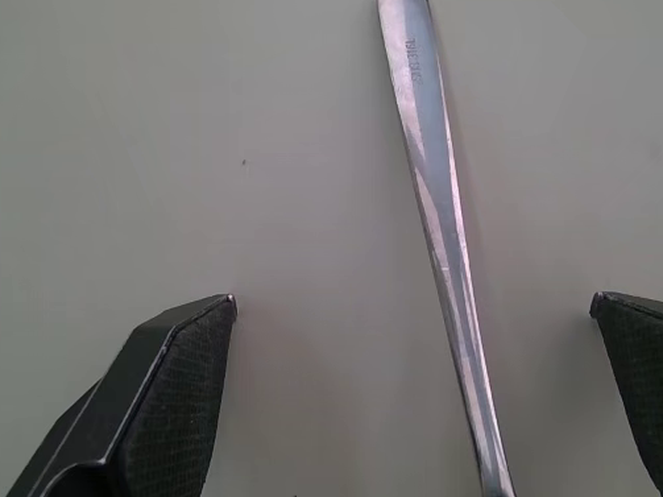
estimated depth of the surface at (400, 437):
97 millimeters.
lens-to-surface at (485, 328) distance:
101 millimeters.
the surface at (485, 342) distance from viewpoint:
100 millimeters.
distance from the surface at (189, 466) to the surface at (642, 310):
76 millimeters.
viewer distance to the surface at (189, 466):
73 millimeters.
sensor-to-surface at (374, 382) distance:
101 millimeters.
